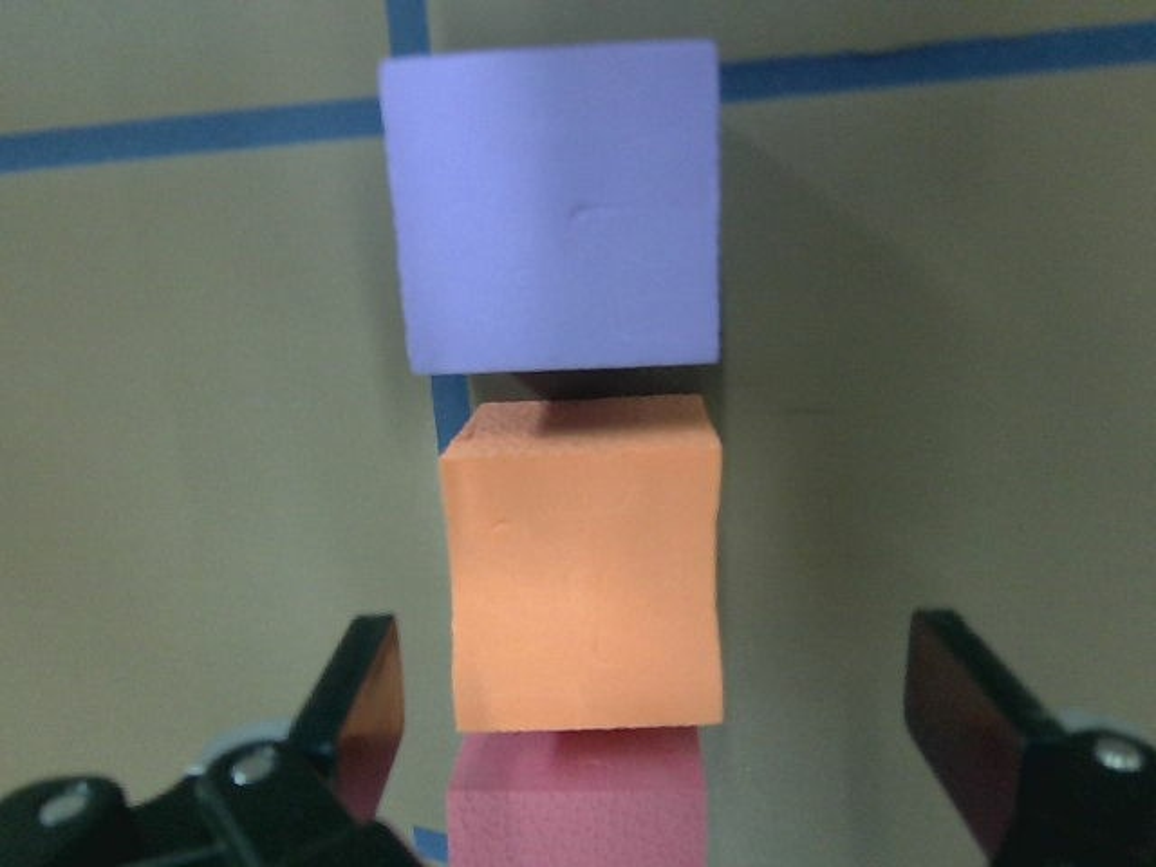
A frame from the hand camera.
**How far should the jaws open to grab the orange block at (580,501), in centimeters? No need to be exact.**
5 cm

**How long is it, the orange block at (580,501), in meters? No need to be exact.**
0.08 m

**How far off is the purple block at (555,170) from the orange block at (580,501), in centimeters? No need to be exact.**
6 cm

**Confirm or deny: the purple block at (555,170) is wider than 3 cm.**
yep

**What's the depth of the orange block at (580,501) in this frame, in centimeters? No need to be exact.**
17 cm

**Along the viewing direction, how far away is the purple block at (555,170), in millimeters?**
154 mm

